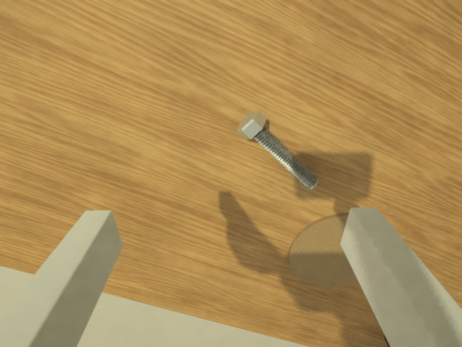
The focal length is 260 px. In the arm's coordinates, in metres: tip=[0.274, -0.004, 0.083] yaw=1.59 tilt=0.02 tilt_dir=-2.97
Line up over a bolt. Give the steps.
Bolt: pixel (275, 147)
Spot straight below the gripper: (230, 125)
Gap right in the image ≈ 0.032 m
Gap up in the image ≈ -0.012 m
Image right, in the arm's axes = (cos(yaw), sin(yaw)) = (cos(1.59), sin(1.59)) = (-0.019, 1.000)
Image up, in the arm's axes = (-sin(yaw), cos(yaw)) = (-1.000, -0.019)
Move = gap right * image right + gap up * image up = 0.032 * (-0.019, 1.000) + (-0.012) * (-1.000, -0.019) = (0.011, 0.032) m
New position = tip + move = (0.274, -0.004) + (0.011, 0.032) = (0.285, 0.028) m
Distance to move = sqrt(0.011^2 + 0.032^2) = 0.034 m
Already lined up (within 0.02 m)? 0.034 >= 0.02, so no
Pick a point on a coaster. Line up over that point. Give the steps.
Coaster: pixel (322, 253)
Spot straight below the gripper: (230, 125)
Gap right in the image ≈ 0.089 m
Gap up in the image ≈ -0.130 m
Image right, in the arm's axes = (cos(yaw), sin(yaw)) = (cos(1.59), sin(1.59)) = (-0.019, 1.000)
Image up, in the arm's axes = (-sin(yaw), cos(yaw)) = (-1.000, -0.019)
Move = gap right * image right + gap up * image up = 0.089 * (-0.019, 1.000) + (-0.130) * (-1.000, -0.019) = (0.128, 0.091) m
New position = tip + move = (0.274, -0.004) + (0.128, 0.091) = (0.402, 0.087) m
Distance to move = sqrt(0.128^2 + 0.091^2) = 0.157 m
Already lined up (within 0.02 m)? 0.157 >= 0.02, so no
